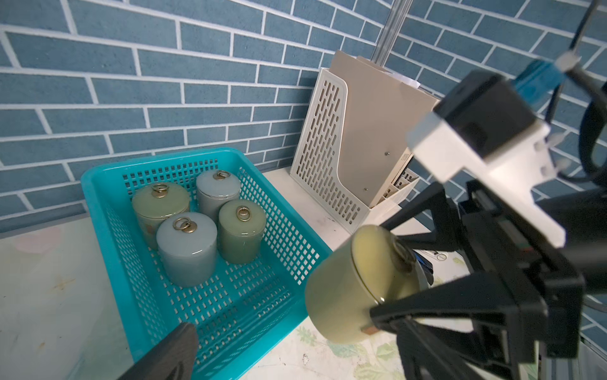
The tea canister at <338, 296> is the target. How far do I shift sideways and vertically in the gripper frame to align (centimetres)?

Right by 3.3 centimetres, down by 5.1 centimetres

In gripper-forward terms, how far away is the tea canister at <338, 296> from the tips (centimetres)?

Approximately 5.8 centimetres

